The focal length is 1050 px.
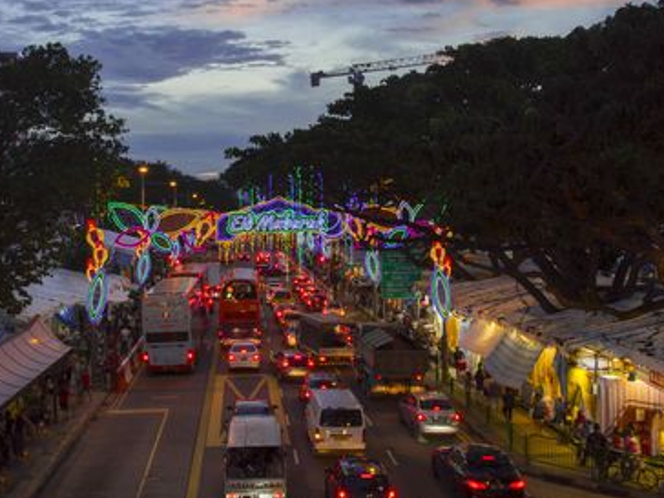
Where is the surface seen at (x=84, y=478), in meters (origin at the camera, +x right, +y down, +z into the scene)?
(-6.69, 6.22, 28.21)

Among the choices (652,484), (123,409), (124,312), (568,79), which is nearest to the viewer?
(568,79)

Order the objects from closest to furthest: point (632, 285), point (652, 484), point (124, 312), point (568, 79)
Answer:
1. point (568, 79)
2. point (632, 285)
3. point (652, 484)
4. point (124, 312)

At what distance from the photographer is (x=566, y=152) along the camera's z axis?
57.0 feet

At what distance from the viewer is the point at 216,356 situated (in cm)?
5567

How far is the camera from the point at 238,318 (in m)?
58.2

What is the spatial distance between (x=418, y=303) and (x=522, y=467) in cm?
3406

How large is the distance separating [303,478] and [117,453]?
261 inches

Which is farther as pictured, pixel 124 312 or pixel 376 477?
pixel 124 312

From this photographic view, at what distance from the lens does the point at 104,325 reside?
62.2 meters

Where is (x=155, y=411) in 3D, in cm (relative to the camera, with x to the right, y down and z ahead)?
(-657, 605, 3899)

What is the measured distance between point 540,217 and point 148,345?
98.2 ft

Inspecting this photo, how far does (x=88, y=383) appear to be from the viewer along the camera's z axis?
44475 mm

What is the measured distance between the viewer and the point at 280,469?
2476 centimetres

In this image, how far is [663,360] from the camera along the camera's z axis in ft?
83.4

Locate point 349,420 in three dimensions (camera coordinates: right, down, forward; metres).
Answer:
(0.47, 4.94, 30.68)

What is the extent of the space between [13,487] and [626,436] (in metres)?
16.6

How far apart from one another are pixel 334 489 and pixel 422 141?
7.98 metres

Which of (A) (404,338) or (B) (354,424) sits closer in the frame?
(B) (354,424)

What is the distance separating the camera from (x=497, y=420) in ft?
122

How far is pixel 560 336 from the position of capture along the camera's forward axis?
32.8 m

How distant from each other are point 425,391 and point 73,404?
13.7 metres

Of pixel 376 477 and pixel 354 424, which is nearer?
pixel 376 477
